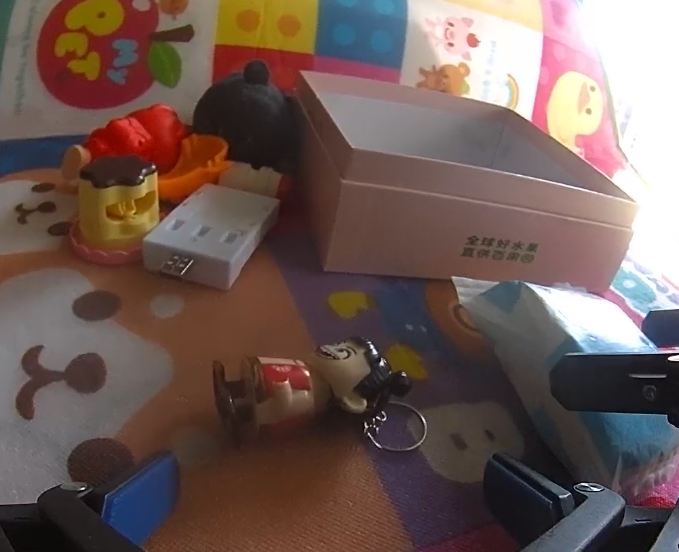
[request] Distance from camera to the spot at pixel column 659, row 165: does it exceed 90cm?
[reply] yes
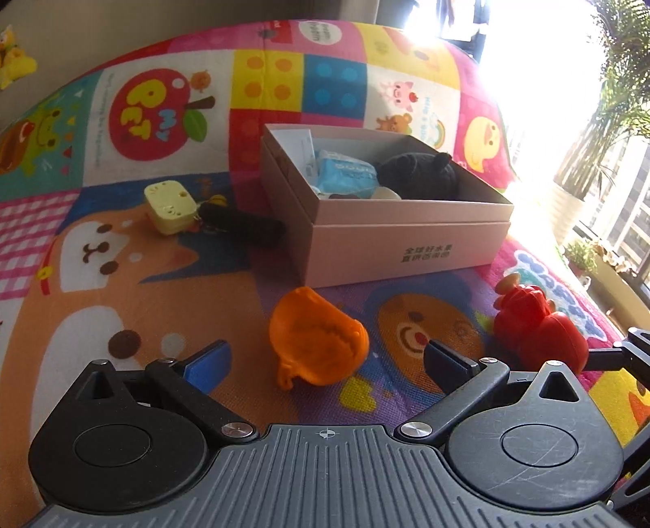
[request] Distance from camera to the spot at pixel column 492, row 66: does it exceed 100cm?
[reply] yes
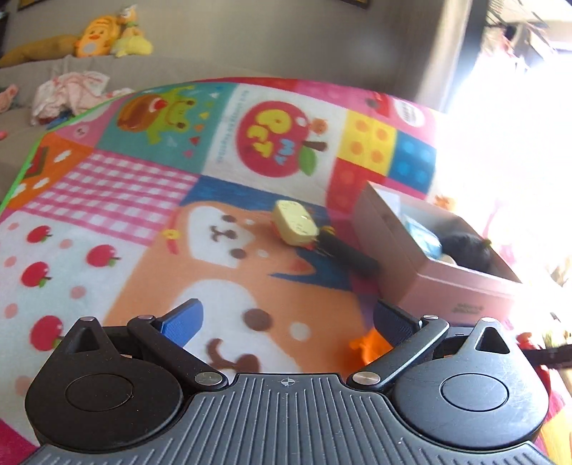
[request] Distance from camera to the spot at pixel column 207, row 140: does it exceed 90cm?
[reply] no
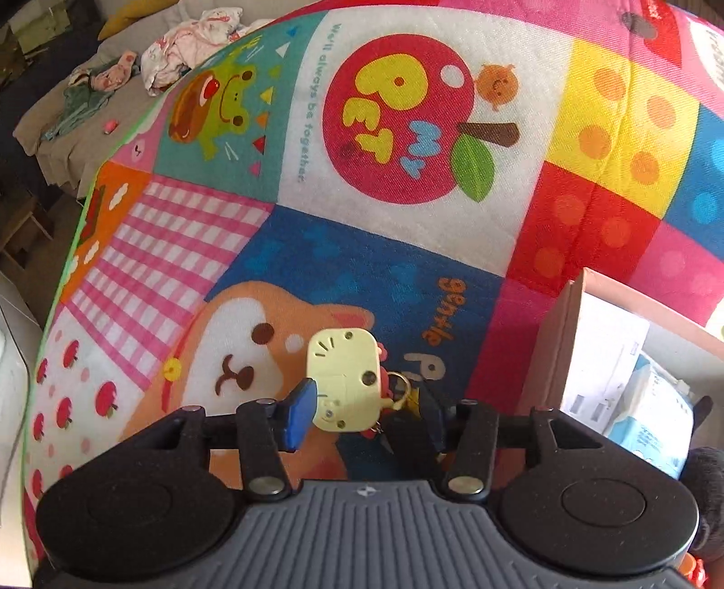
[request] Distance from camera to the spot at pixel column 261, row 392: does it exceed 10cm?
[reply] yes
